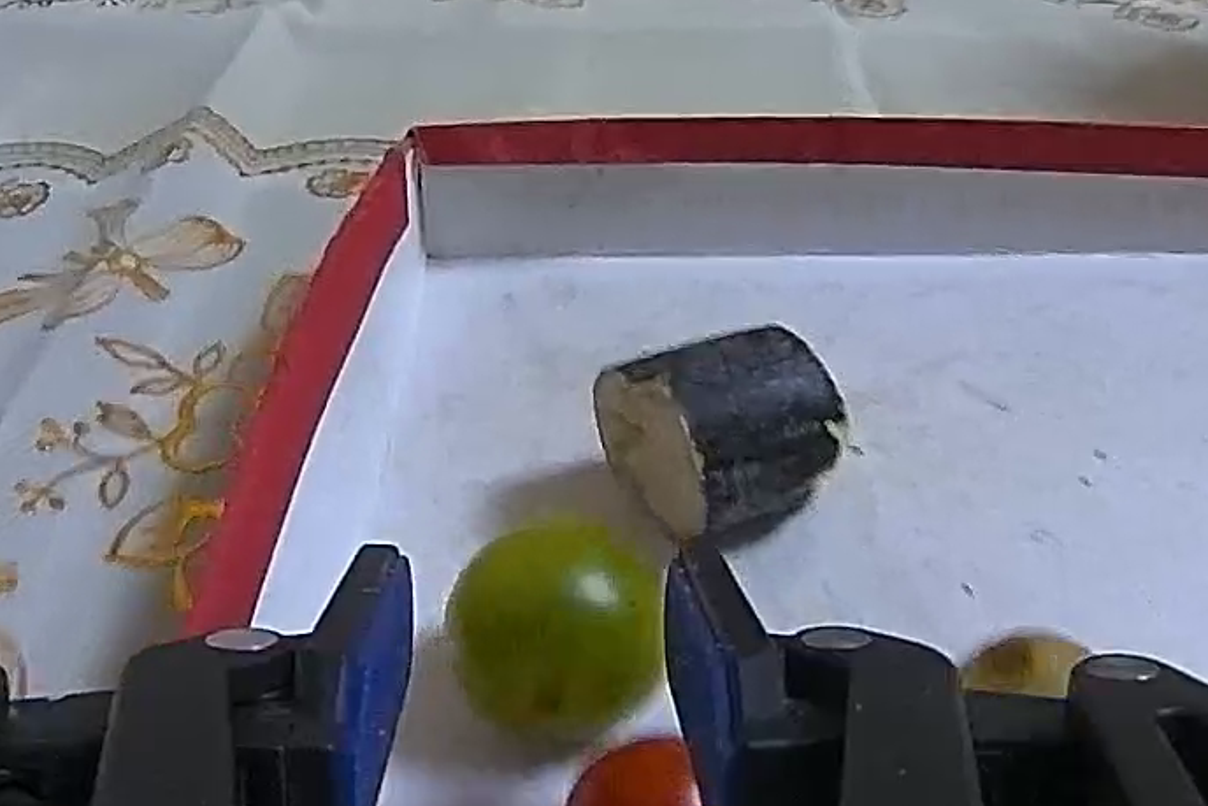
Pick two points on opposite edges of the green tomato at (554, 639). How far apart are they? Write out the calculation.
Actual span ≈ 3.4 cm
Edge pixels: (551, 520), (557, 742)
Span in the image = sqrt((557 - 551)^2 + (742 - 520)^2) = 222 px
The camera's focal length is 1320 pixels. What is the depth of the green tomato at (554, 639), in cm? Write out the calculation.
Distance from the camera = focal length * actual span / span in the image = 1320 * 3.4 / 222 = 20.2 cm
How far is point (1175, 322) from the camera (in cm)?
28.8
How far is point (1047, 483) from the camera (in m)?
0.244
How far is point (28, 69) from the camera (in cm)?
45.7
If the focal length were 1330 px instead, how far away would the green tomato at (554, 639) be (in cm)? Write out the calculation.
Distance from the camera = focal length * actual span / span in the image = 1330 * 3.4 / 222 = 20.4 cm
